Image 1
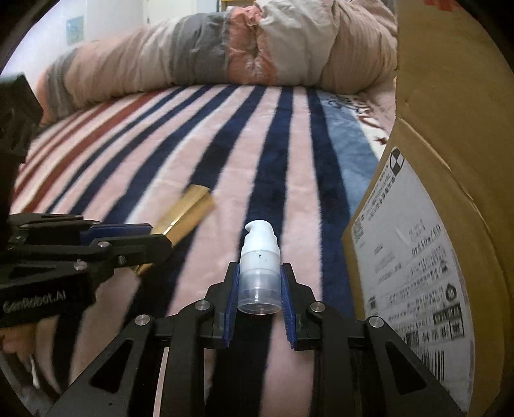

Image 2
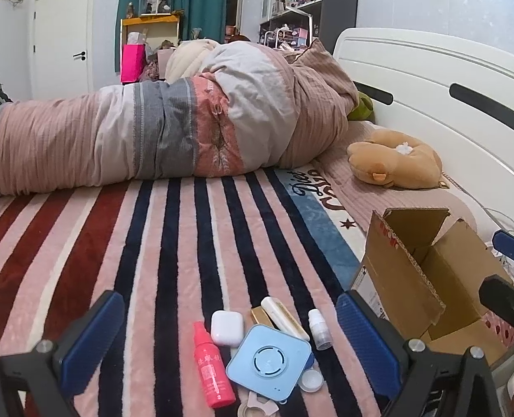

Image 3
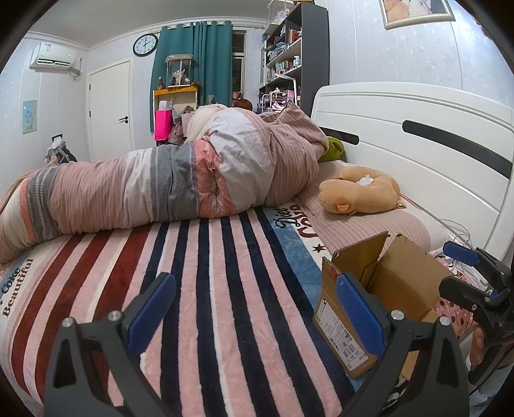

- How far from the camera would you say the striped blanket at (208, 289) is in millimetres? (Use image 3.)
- 397 mm.
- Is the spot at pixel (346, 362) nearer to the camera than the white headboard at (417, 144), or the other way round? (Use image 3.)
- The spot at pixel (346, 362).
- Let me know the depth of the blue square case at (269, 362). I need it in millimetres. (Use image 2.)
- 242 mm.
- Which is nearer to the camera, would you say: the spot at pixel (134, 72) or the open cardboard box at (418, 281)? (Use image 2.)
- The open cardboard box at (418, 281).
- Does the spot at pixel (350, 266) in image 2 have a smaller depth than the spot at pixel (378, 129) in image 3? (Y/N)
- Y.
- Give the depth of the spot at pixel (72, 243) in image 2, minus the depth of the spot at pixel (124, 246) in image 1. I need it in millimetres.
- 284 mm.
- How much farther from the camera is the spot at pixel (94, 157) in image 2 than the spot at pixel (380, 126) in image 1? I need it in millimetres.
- 173 mm.
